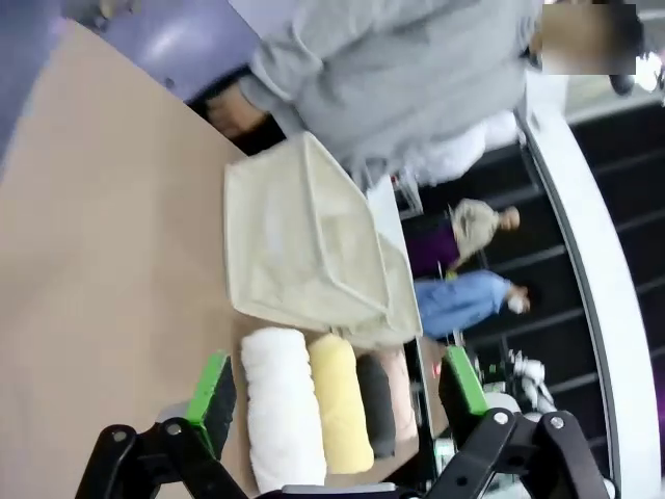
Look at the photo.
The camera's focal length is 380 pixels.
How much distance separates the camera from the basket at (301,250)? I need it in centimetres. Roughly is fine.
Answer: About 44 centimetres.
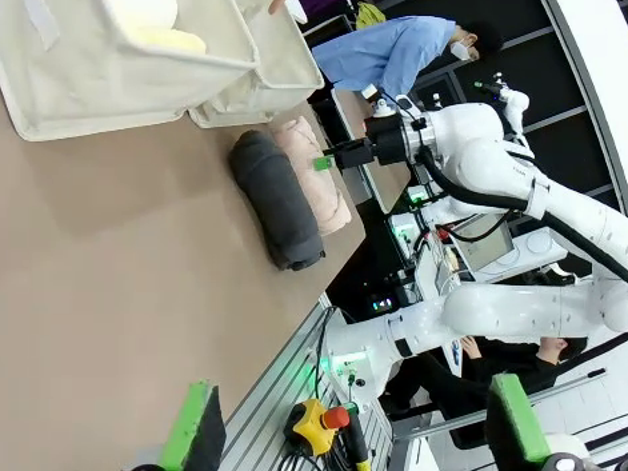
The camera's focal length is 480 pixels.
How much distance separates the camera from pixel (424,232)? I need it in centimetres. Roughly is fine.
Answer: About 233 centimetres.
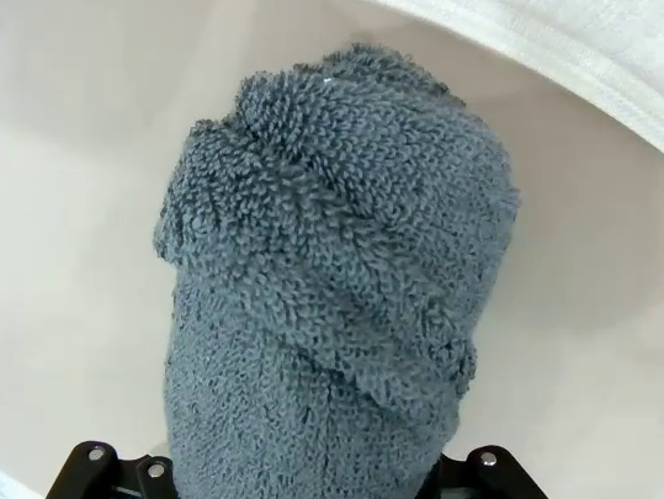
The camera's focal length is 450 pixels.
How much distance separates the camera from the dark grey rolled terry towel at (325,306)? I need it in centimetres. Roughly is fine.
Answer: About 7 centimetres.
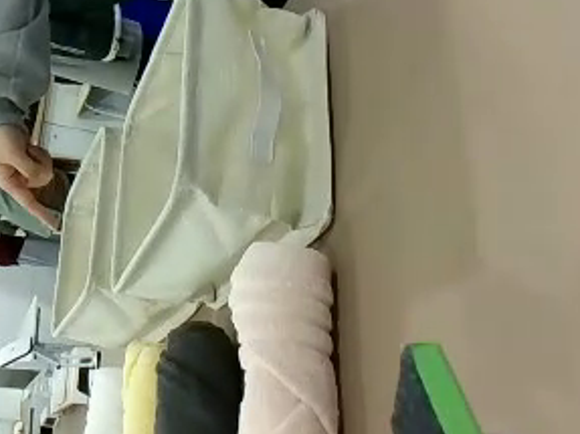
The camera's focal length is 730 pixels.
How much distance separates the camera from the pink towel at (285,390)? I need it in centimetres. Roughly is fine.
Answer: About 50 centimetres.
